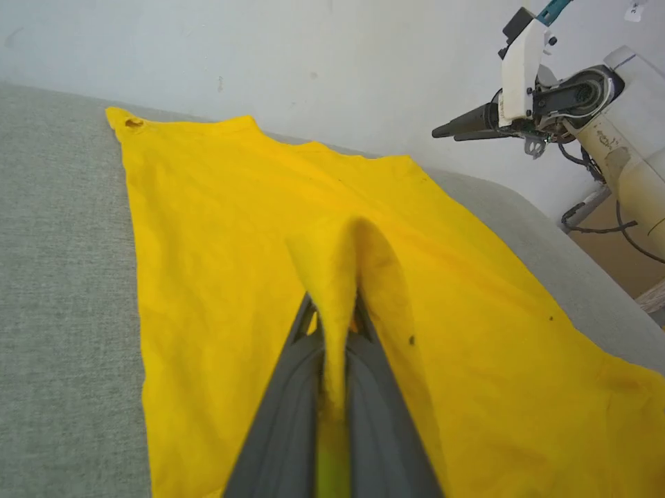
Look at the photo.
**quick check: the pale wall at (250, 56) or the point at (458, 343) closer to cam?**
point at (458, 343)

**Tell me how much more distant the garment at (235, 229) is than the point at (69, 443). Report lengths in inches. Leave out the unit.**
4

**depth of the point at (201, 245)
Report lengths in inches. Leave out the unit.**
8

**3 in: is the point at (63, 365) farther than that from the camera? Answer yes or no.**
yes

